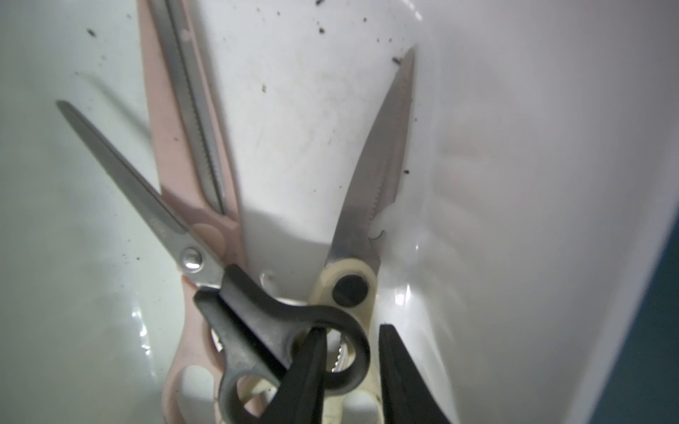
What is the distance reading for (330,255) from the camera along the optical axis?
0.299ft

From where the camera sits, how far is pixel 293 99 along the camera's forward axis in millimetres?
89

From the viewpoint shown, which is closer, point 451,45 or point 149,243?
point 451,45

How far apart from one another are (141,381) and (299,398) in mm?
123

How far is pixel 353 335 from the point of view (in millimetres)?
83

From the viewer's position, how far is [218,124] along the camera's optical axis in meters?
0.091

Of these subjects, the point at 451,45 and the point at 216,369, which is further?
the point at 216,369

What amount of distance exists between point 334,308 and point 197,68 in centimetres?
9.5

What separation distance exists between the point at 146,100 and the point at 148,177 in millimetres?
28

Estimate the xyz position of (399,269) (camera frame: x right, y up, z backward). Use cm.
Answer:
(2.6, -2.6, -11.0)

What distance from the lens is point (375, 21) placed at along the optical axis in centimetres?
8.2

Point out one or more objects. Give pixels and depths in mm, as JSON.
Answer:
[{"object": "cream shears", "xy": [378, 176], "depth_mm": 90}, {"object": "black-handled scissors", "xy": [257, 315], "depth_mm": 85}, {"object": "pink shears", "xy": [191, 154], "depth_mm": 91}]

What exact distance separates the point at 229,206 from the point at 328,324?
5.8 cm

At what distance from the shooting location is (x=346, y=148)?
9.4 centimetres

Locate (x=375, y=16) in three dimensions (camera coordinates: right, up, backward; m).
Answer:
(0.011, 0.061, -0.081)

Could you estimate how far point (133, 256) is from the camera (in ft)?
0.351

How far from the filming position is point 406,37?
84 mm
